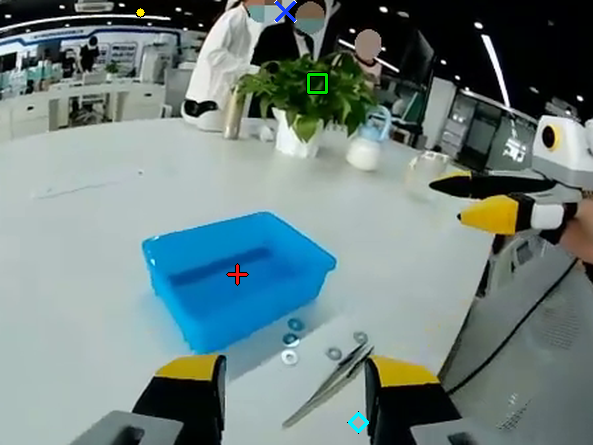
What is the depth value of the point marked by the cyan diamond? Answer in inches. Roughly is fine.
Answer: The depth is 7 inches.
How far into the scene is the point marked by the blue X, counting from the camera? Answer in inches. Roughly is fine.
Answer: I'd estimate 93 inches.
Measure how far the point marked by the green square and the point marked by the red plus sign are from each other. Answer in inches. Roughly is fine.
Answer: About 21 inches.
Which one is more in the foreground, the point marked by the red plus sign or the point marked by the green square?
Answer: The point marked by the red plus sign is the nearer one.
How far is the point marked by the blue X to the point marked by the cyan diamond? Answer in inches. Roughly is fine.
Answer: Around 129 inches, point to point.
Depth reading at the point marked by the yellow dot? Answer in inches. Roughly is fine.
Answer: I'd estimate 128 inches.
